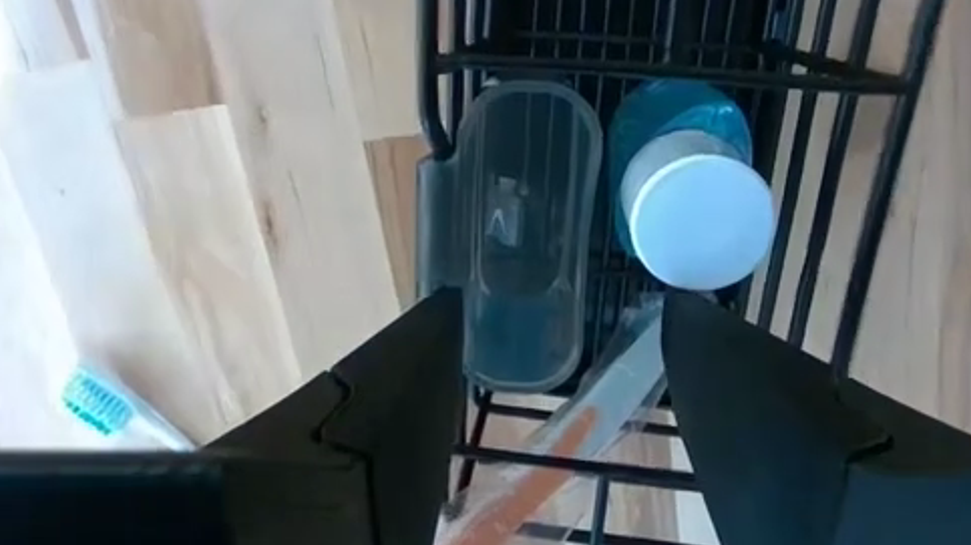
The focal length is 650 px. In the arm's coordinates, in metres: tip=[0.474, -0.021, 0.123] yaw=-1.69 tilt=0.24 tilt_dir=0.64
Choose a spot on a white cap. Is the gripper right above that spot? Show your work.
White cap: pixel (696, 214)
Where the gripper would land: (579, 307)
Offset right in the image ≈ 0.019 m
Offset up in the image ≈ 0.020 m
Image right, in the arm's axes = (cos(yaw), sin(yaw)) = (cos(-1.69), sin(-1.69)) = (-0.119, -0.993)
Image up, in the arm's axes = (-sin(yaw), cos(yaw)) = (0.993, -0.119)
Move = offset right * image right + offset up * image up = 0.019 * (-0.119, -0.993) + 0.020 * (0.993, -0.119) = (0.018, -0.021) m
Goal = tip + move = (0.474, -0.021) + (0.018, -0.021) = (0.492, -0.042) m
Distance to move = sqrt(0.018^2 + (-0.021)^2) = 0.028 m
Lined up (within 0.02 m)? 0.028 >= 0.02, so no
